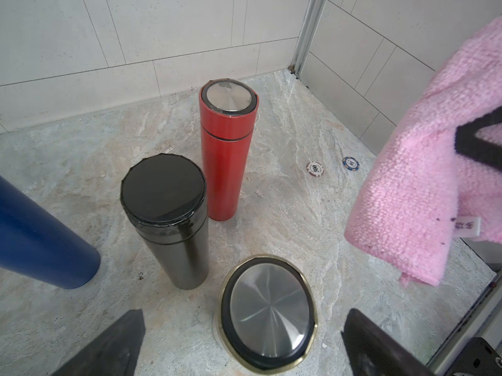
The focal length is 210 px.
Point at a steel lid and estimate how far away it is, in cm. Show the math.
Location: (227, 96)
Edge pixels: (202, 90), (256, 103)
Size in the image = √((256 − 202)² + (103 − 90)²) = 56 px
Real size ≈ 5.9 cm
Distance from the camera = focal length × real size ÷ size in the image = 210 × 5.9 ÷ 56 = 22.1 cm
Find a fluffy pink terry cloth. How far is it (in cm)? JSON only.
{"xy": [426, 185], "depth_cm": 13.9}
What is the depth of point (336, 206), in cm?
43.9
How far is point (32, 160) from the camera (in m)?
0.403
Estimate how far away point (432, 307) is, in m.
0.362
